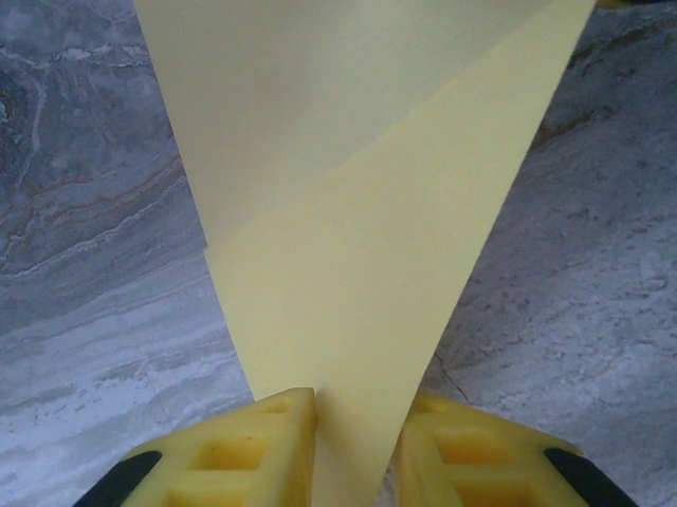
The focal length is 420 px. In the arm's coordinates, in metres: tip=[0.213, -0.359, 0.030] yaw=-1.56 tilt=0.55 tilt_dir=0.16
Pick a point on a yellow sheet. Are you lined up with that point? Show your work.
Yellow sheet: pixel (353, 134)
Going straight down, the gripper lands at: (349, 410)
Gap right in the picture ≈ 0.001 m
Gap up in the picture ≈ 0.066 m
Picture right, in the arm's axes = (cos(yaw), sin(yaw)) = (cos(-1.56), sin(-1.56)) = (0.011, -1.000)
Picture up, in the arm's axes = (-sin(yaw), cos(yaw)) = (1.000, 0.011)
Move = gap right · picture right + gap up · picture up = 0.001 · (0.011, -1.000) + 0.066 · (1.000, 0.011) = (0.066, 0.000) m
New position = tip + move = (0.213, -0.359) + (0.066, 0.000) = (0.279, -0.359) m
Length of the move = √(0.066² + 0.000²) = 0.066 m
Lined up (within 0.02 m)? 0.066 ≥ 0.02, so no
